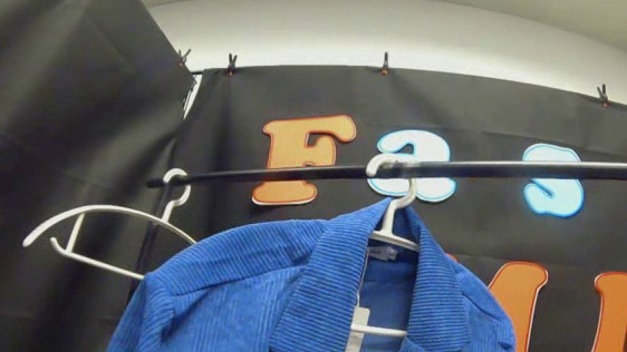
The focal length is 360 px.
Does the surface at x=367, y=275 lie farther from the camera than the surface at x=220, y=13? Return a boolean.
Answer:
false
What distance is the surface at x=372, y=245 from the camera at? Measure in cm.
Answer:
Estimated at 30.6 cm.
Please compare the surface at x=61, y=67 and the surface at x=201, y=18 and say which is nearer to the camera.
Answer:
That would be the surface at x=61, y=67.
Could you estimate how far the surface at x=324, y=13 is from the camera? Measure in cm.
Answer:
206.3 cm, roughly.
Please tell me the depth of the surface at x=64, y=303 as seen from the camera. Measure in cm.
Answer:
Somewhere near 62.1 cm.
